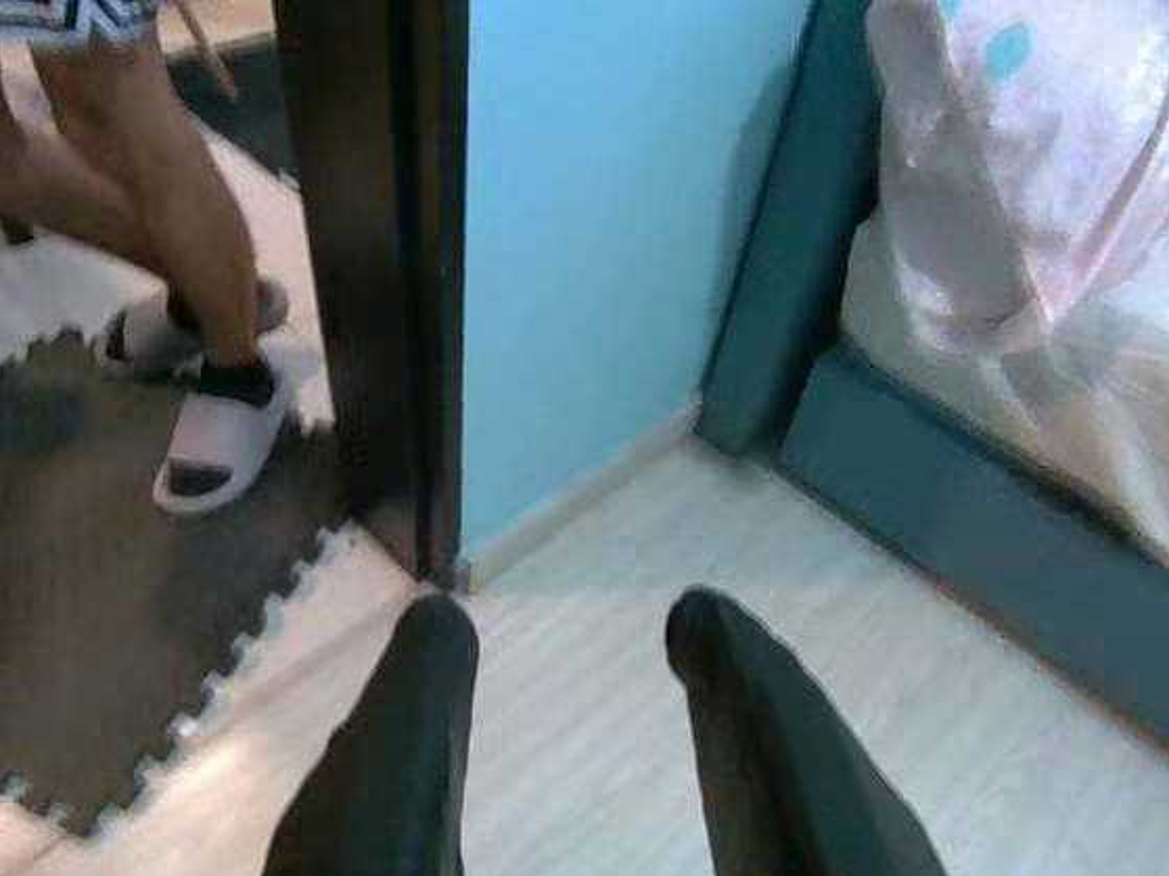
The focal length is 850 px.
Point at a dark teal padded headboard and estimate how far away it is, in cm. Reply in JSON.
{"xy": [801, 214], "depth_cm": 86.5}
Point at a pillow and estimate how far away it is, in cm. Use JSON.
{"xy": [1025, 155], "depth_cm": 66.2}
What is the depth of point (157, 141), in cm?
78.3
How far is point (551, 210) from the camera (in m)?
0.679
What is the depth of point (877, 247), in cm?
81.8
